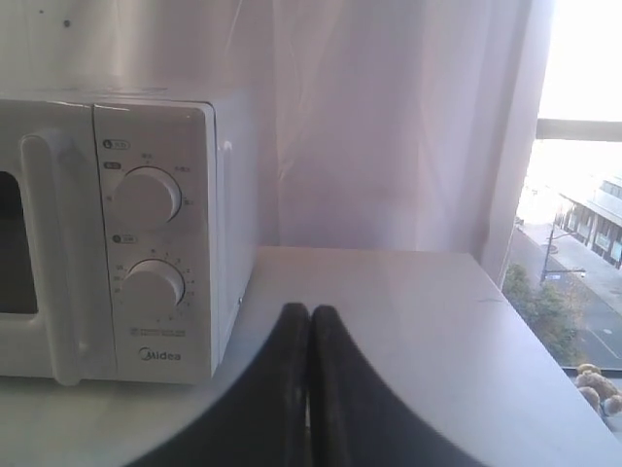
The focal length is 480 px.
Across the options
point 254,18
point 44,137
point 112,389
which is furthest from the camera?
point 254,18

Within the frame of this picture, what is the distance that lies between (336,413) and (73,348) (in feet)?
1.267

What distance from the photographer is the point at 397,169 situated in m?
0.807

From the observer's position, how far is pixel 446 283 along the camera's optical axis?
0.690 metres

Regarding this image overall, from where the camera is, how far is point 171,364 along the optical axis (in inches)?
16.47

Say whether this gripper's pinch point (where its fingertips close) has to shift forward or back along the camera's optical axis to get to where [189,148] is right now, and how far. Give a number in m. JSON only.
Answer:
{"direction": "forward", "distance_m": 0.236}

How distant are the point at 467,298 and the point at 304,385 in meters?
0.606

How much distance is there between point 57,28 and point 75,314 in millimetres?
543

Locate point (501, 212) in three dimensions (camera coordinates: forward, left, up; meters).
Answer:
(0.813, -0.325, 0.002)

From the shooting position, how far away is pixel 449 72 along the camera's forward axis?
29.66 inches

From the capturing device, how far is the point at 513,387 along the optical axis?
0.464m

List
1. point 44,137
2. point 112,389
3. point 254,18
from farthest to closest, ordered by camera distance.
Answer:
point 254,18
point 112,389
point 44,137

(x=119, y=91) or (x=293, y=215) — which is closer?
(x=119, y=91)

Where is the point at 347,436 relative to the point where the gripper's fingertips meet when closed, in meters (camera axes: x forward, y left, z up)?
(-0.055, -0.006, 0.002)

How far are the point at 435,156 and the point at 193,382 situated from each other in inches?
21.45

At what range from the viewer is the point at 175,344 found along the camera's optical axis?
1.351 feet

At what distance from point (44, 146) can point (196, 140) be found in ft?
0.331

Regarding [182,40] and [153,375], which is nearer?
[153,375]

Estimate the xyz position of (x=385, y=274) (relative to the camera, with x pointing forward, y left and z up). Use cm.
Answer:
(70.8, -11.2, -9.0)

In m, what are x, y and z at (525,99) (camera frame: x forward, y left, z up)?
(0.749, -0.334, 0.177)

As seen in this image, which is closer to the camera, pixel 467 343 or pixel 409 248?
pixel 467 343

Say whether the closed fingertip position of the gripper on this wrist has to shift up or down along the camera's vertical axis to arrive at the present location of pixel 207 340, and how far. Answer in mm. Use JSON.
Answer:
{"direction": "down", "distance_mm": 76}

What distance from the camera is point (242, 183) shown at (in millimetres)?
549

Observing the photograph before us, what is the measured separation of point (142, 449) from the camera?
37.2 cm

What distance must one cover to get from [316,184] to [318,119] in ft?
0.361

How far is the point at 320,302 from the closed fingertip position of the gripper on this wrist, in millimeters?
505

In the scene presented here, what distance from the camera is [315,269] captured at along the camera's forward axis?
0.722 metres
